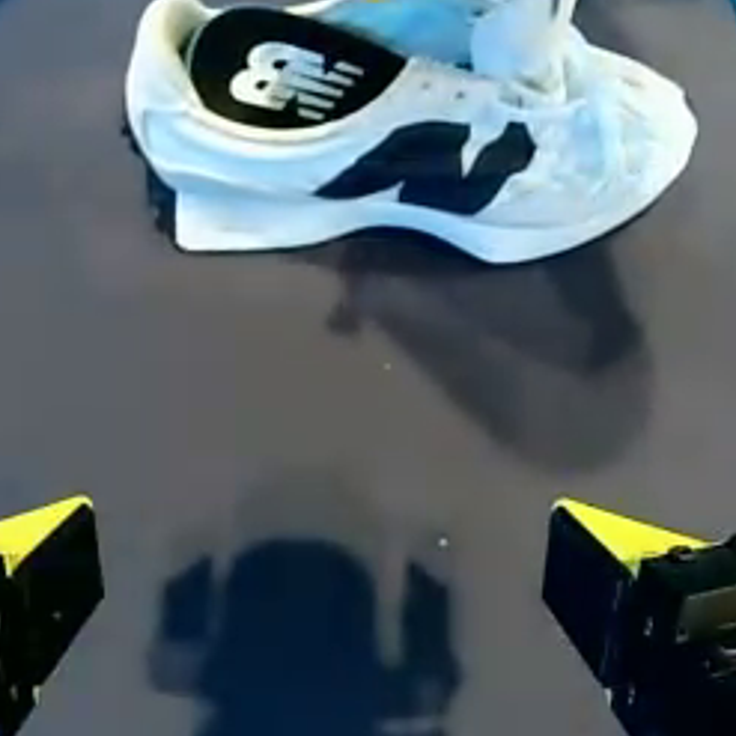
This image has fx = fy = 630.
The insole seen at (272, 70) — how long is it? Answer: 8.0 cm.
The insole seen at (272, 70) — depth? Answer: 25.0 cm.
